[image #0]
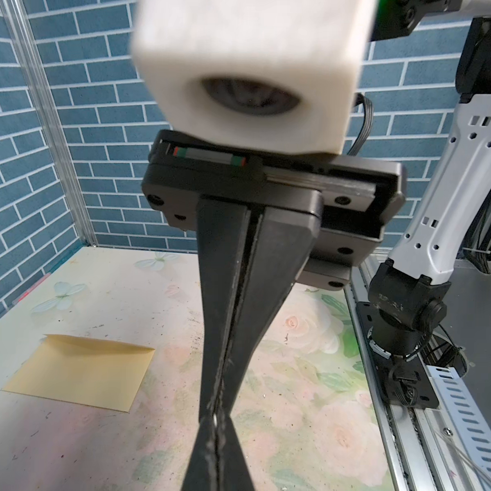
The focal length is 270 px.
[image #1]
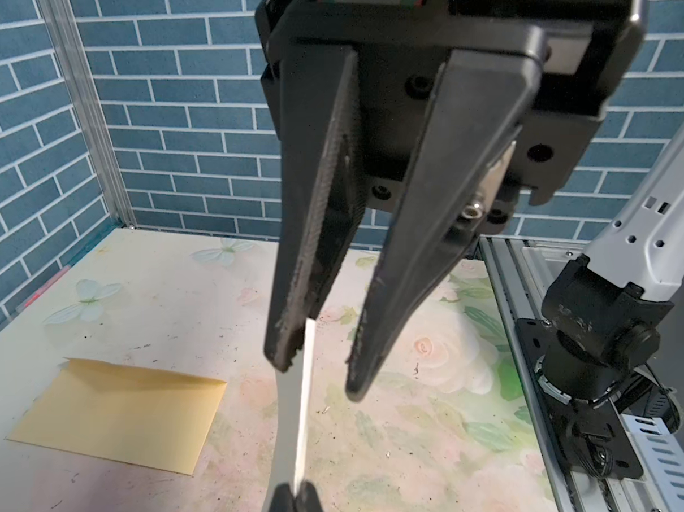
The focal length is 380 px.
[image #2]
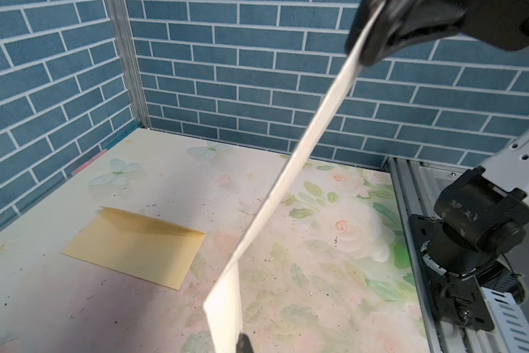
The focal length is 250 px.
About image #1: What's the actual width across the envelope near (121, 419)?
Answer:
0.113 metres.
